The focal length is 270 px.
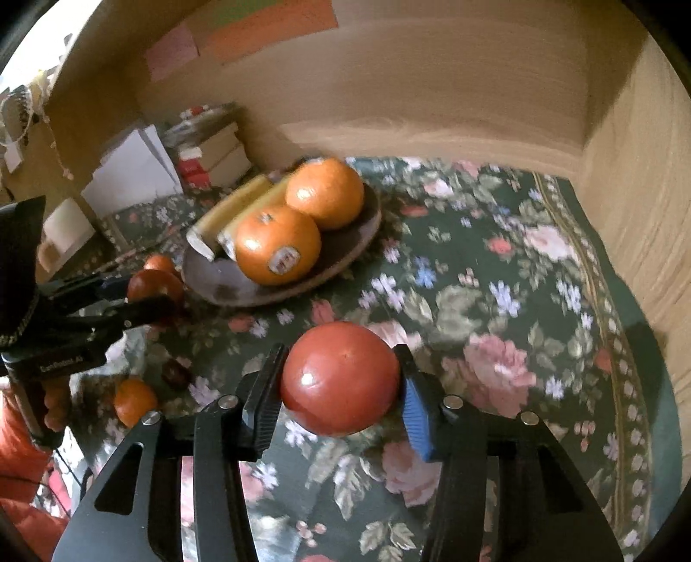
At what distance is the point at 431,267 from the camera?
189 millimetres

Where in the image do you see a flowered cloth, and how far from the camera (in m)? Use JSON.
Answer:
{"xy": [497, 277], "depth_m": 0.171}

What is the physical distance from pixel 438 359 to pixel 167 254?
31.5cm

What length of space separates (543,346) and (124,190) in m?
0.582

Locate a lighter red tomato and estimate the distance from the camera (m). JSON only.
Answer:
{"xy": [341, 385], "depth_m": 0.082}

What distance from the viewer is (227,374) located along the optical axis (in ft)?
0.512

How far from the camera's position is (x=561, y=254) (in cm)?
16.5

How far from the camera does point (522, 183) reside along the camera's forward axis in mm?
249

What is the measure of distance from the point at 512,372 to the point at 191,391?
201mm

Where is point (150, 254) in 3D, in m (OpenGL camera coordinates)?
(-0.253, 0.043, -0.293)

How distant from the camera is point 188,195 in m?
0.323

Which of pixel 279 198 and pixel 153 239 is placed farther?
pixel 153 239

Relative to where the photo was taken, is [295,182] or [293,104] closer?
[295,182]

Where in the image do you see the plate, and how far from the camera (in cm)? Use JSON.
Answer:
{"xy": [242, 285], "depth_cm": 20.3}

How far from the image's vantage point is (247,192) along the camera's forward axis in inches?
9.69

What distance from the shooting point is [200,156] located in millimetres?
316

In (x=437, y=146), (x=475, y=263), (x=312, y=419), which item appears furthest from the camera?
(x=437, y=146)

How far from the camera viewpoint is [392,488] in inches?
3.66

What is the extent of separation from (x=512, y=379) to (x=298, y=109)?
1.310 ft

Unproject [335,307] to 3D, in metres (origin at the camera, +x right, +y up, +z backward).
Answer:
(-0.002, -0.014, -0.181)
